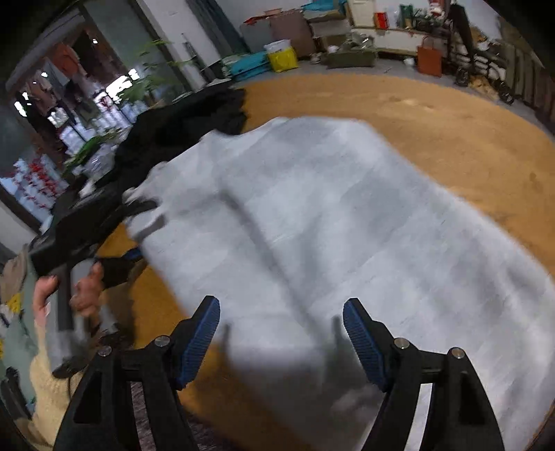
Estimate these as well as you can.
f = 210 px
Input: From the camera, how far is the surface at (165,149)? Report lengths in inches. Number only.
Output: 15
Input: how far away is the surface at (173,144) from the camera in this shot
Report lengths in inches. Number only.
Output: 15
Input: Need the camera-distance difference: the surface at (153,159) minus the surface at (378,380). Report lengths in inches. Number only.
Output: 12
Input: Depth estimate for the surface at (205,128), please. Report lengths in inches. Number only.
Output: 14
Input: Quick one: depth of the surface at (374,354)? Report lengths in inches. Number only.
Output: 3
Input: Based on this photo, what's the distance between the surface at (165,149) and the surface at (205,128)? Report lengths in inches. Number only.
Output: 4
